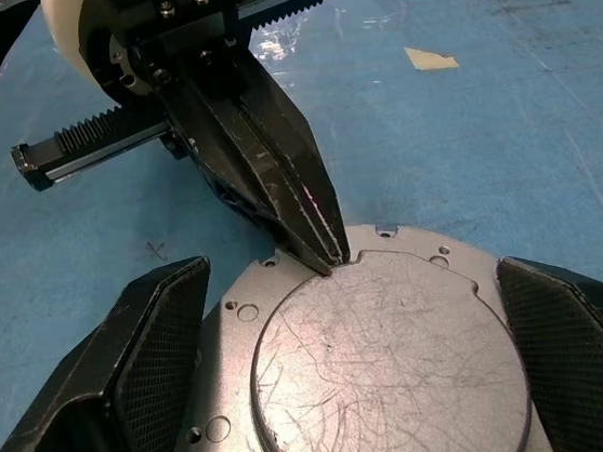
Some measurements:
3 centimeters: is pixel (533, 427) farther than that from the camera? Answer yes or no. Yes.
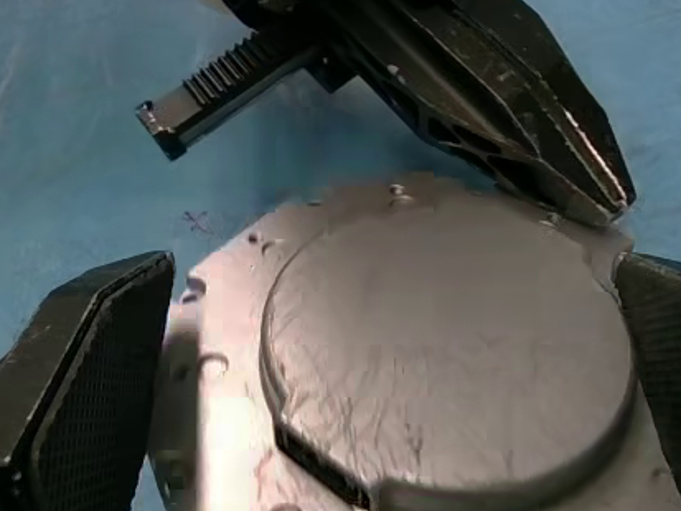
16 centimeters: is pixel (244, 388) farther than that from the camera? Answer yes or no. No.
